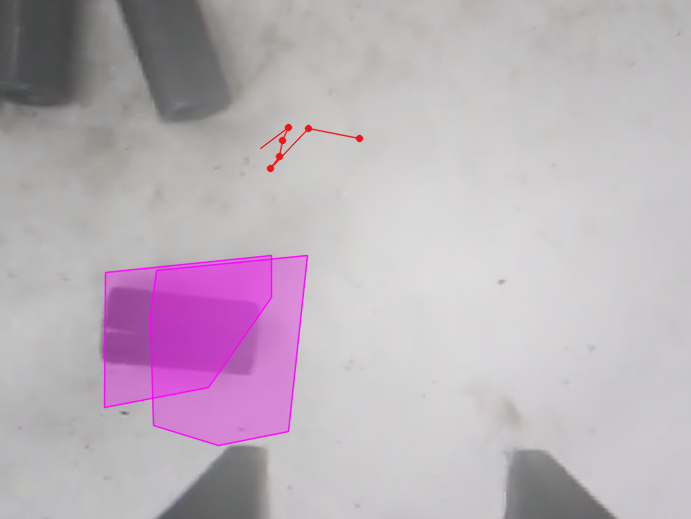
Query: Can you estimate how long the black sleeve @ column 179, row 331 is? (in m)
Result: 0.034 m
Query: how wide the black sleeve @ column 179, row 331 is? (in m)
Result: 0.017 m
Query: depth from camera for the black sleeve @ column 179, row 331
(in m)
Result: 0.172 m
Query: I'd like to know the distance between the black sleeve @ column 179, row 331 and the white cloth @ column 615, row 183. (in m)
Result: 0.133 m
